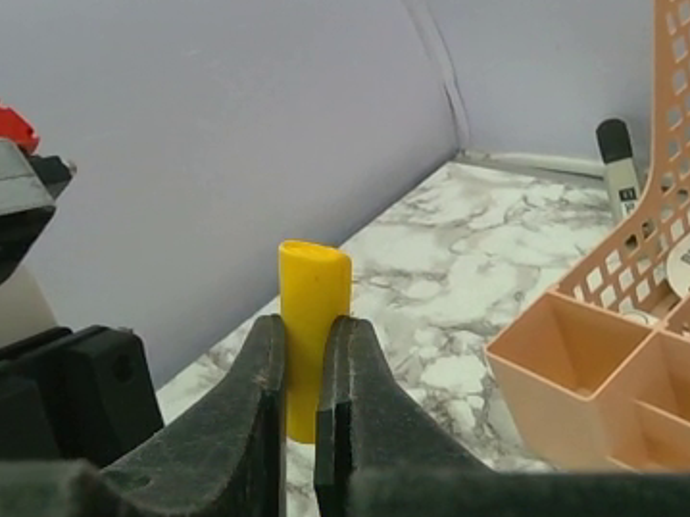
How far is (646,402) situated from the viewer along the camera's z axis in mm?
429

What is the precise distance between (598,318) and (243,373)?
38.9 cm

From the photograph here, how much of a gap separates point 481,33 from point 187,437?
76.1cm

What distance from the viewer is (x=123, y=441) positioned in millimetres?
209

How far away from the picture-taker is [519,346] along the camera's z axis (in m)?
0.482

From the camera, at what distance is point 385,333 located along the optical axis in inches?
26.43

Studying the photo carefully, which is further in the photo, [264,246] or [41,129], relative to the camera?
[264,246]

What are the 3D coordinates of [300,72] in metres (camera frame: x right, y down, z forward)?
(-0.046, -0.196, 0.790)

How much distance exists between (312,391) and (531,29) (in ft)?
2.208

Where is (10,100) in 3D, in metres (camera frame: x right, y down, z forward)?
(-0.288, -0.136, 0.647)

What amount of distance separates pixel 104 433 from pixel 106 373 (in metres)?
0.016

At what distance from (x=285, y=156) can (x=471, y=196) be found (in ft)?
0.665

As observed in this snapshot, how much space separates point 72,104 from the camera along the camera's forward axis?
0.675 metres

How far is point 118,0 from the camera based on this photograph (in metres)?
0.676

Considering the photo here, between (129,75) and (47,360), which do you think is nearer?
(47,360)

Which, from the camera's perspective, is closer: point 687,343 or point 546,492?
point 546,492

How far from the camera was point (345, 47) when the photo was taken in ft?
2.660

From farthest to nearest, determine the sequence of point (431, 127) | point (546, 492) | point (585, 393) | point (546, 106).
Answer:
1. point (431, 127)
2. point (546, 106)
3. point (585, 393)
4. point (546, 492)

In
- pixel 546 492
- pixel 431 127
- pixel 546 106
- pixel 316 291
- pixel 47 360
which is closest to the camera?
pixel 546 492

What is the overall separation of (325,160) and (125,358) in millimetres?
631

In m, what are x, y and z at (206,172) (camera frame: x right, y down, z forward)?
(-0.139, -0.087, 0.759)

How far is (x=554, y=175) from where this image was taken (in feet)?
2.531

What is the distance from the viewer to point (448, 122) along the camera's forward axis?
0.912 meters
